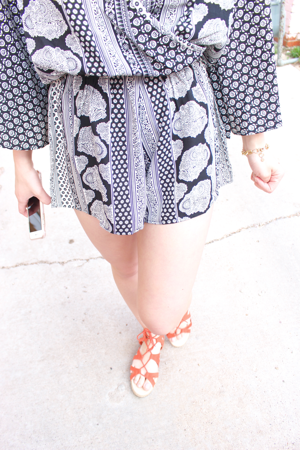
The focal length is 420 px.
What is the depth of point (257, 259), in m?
1.451
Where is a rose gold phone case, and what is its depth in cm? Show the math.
Position in the image: (43, 230)
Edges: (37, 238), (40, 173)
Size in pixels = sqrt((40 - 37)^2 + (238 - 173)^2) = 65 px
Actual size: about 14.9 cm
Distance from the camera = focal length * actual size / size in pixels = 420 * 14.9 / 65 = 96.3 cm
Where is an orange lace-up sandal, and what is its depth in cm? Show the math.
Position in the image: (141, 357)
Edges: (140, 396), (149, 330)
Size in pixels = sqrt((149 - 140)^2 + (396 - 330)^2) = 67 px
Actual size: about 18.8 cm
Distance from the camera = focal length * actual size / size in pixels = 420 * 18.8 / 67 = 117.9 cm
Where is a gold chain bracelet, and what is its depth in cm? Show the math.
Position in the image: (257, 151)
Edges: (241, 153), (267, 149)
Size in pixels = sqrt((267 - 241)^2 + (153 - 149)^2) = 26 px
Actual size: about 5.4 cm
Distance from the camera = focal length * actual size / size in pixels = 420 * 5.4 / 26 = 87.2 cm
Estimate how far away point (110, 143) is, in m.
0.761
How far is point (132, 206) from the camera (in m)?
0.802
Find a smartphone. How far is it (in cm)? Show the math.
Position in the image: (36, 217)
Edges: (37, 170), (37, 238)
Size in pixels = 238 - 170 = 68 px
Actual size: about 15.5 cm
Distance from the camera = focal length * actual size / size in pixels = 420 * 15.5 / 68 = 95.7 cm
